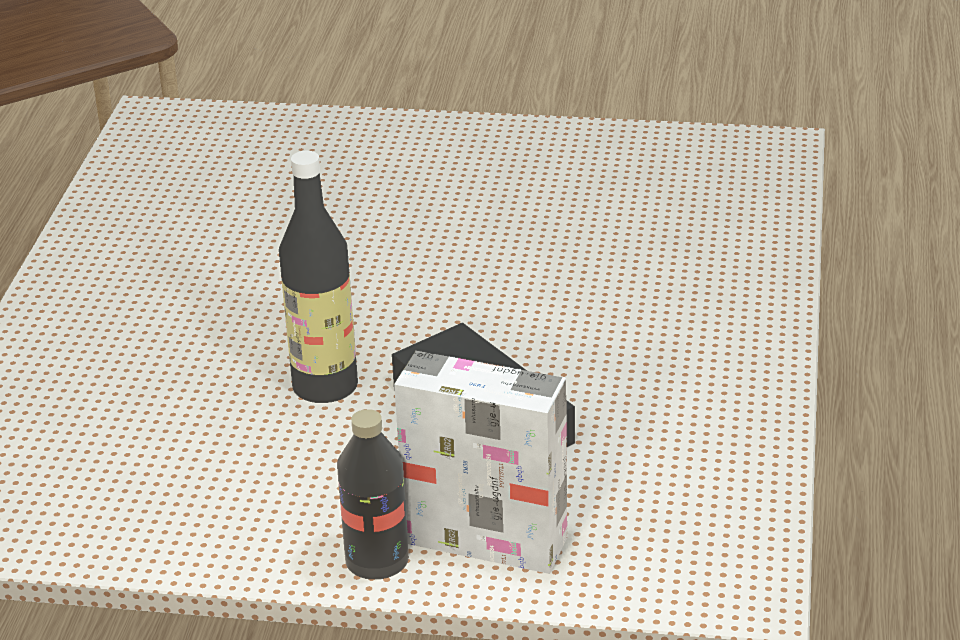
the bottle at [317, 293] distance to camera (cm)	231
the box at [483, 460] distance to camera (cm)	209
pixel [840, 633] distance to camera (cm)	300
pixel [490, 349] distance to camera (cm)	238
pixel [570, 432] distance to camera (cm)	231
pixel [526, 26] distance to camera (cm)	459
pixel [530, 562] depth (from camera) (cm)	215
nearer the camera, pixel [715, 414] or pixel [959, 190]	pixel [715, 414]
